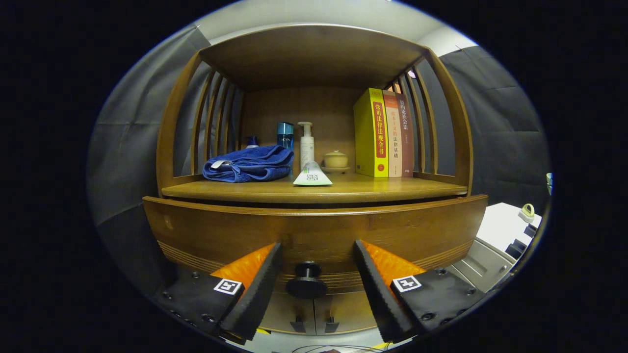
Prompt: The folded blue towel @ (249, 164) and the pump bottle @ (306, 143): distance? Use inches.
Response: 10 inches

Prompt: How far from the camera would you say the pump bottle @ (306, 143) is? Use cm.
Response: 49 centimetres

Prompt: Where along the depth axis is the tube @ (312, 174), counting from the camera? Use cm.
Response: 26 centimetres

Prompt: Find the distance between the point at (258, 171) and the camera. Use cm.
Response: 29 centimetres

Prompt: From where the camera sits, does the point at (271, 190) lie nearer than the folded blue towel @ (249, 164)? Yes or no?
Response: Yes

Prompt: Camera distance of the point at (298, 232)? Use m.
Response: 0.15 metres

